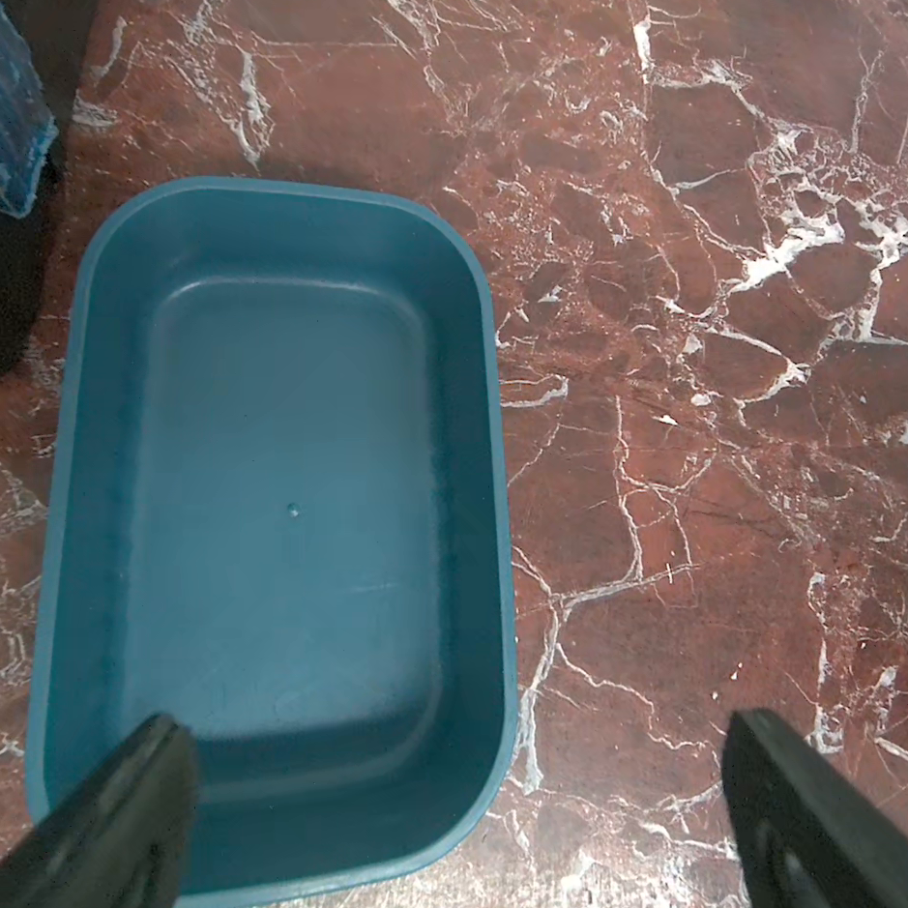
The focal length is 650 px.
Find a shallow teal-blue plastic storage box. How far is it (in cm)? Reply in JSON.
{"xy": [276, 494], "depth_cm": 30.0}
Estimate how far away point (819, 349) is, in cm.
41.7
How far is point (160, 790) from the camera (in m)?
0.085
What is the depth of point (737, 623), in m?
0.352
